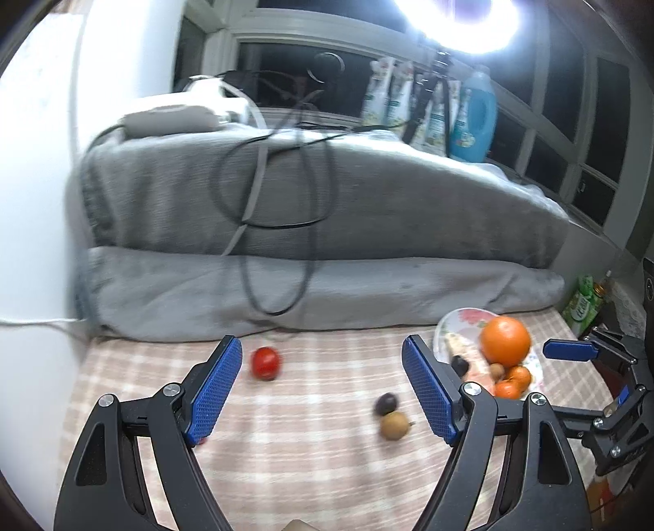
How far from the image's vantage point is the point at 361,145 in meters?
0.235

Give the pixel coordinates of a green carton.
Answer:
(583, 304)

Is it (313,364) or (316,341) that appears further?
(316,341)

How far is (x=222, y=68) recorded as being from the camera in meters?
0.637

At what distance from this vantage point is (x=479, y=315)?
305 mm

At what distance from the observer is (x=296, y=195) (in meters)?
0.248

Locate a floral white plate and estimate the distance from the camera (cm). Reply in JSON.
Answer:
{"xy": [450, 323], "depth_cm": 28.8}

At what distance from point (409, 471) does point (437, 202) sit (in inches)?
11.64

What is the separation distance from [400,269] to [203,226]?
23.4 centimetres

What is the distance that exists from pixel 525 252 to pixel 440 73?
14.12 inches

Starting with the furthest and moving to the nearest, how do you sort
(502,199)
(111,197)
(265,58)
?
1. (265,58)
2. (502,199)
3. (111,197)

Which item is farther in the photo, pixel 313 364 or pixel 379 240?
pixel 379 240

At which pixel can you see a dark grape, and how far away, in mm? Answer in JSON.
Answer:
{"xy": [386, 403], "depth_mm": 208}

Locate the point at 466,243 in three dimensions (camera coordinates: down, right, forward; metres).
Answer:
(-0.040, 0.210, 0.322)

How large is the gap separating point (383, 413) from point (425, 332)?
14.1cm

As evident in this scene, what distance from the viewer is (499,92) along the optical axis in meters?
0.780

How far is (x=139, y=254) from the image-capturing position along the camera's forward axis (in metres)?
0.239

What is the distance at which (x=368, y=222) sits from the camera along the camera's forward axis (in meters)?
0.280

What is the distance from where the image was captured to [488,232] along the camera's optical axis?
0.316m

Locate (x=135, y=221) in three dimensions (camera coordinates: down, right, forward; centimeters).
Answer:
(-5.6, -21.4, 22.5)

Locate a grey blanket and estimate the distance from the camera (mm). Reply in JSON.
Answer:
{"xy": [327, 213], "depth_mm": 265}

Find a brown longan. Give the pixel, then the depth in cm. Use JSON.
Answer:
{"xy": [395, 425], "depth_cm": 18.6}

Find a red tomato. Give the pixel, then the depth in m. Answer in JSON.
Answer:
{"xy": [266, 362], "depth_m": 0.225}
